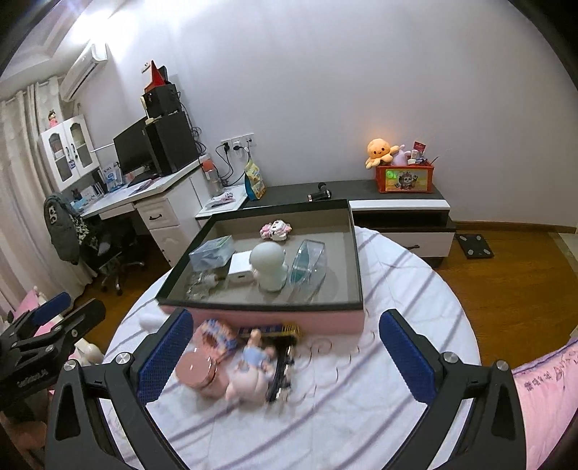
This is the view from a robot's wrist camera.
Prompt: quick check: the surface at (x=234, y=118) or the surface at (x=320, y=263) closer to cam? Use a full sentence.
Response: When the surface at (x=234, y=118) and the surface at (x=320, y=263) are compared by distance to the camera, the closer is the surface at (x=320, y=263).

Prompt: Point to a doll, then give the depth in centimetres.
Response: (x=253, y=369), 20.5 cm

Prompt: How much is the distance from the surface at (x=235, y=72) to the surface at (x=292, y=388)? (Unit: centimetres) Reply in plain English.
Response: Straight-line distance, the surface at (x=235, y=72) to the surface at (x=292, y=388): 151.9 cm.

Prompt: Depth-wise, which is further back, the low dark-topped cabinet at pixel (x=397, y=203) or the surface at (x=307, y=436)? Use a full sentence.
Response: Of the low dark-topped cabinet at pixel (x=397, y=203) and the surface at (x=307, y=436), the more distant from the viewpoint is the low dark-topped cabinet at pixel (x=397, y=203).

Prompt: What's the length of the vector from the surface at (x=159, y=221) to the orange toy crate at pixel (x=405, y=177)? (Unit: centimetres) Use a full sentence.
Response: From the surface at (x=159, y=221) to the orange toy crate at pixel (x=405, y=177) it is 143.0 cm.

